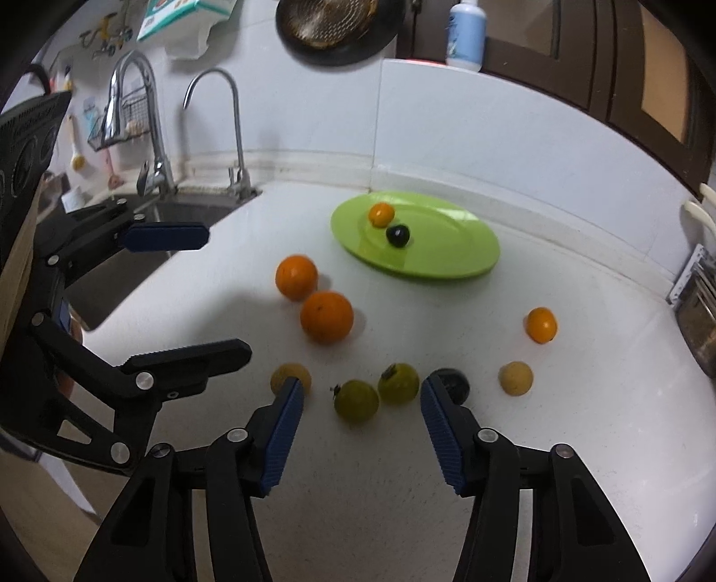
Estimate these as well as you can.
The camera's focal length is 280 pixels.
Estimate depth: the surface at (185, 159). 53.3 centimetres
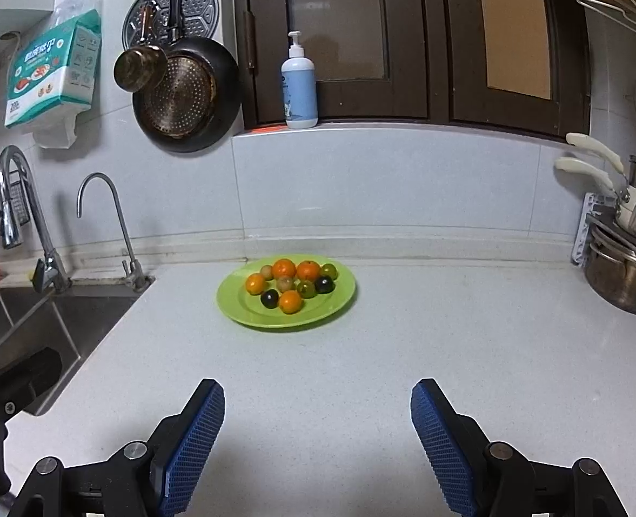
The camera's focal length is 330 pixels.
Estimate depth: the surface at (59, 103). 43.1 centimetres
